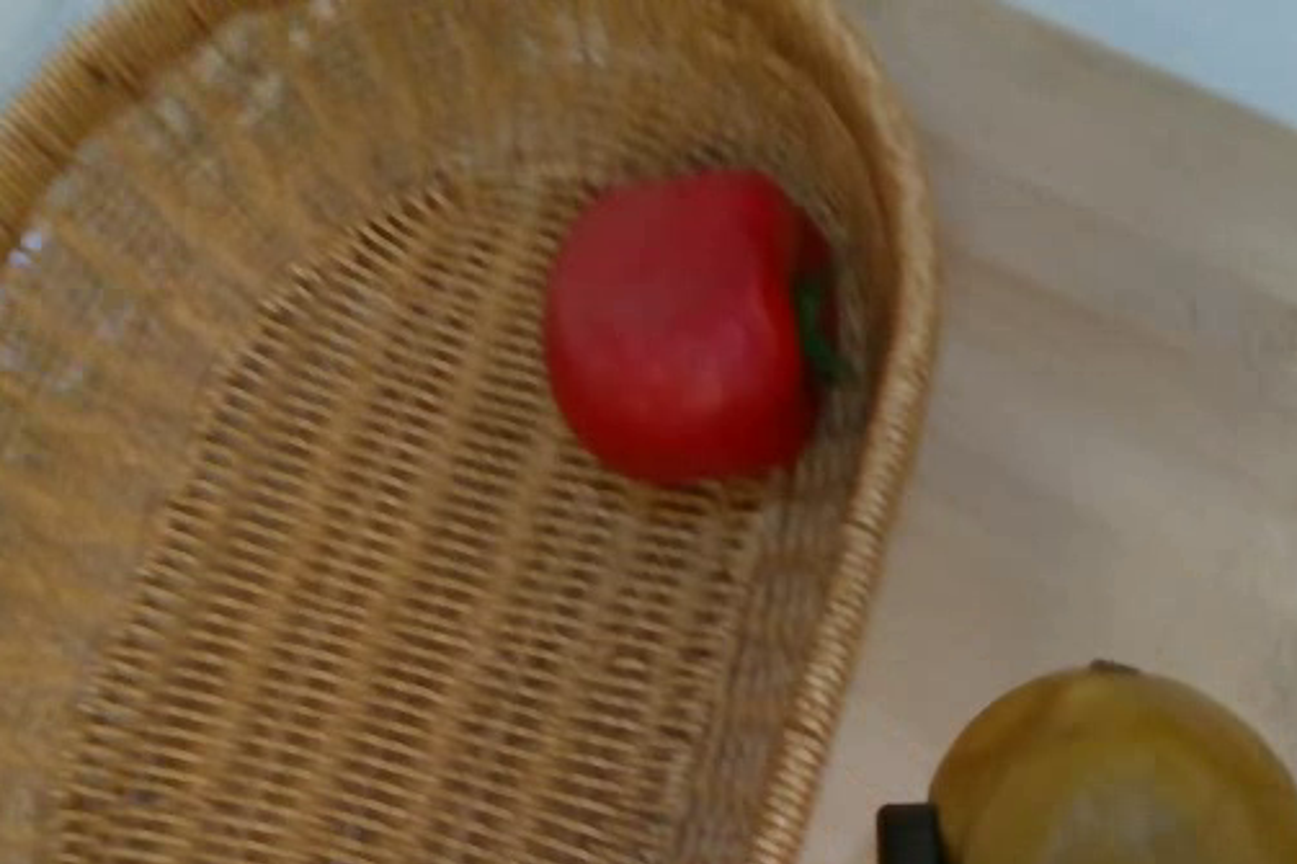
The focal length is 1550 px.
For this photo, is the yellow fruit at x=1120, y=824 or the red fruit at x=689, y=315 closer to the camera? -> I'd say the yellow fruit.
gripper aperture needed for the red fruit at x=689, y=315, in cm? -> 6.8 centimeters
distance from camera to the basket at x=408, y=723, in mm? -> It's roughly 411 millimeters from the lens.
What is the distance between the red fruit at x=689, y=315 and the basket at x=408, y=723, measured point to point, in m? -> Just about 0.137 meters.
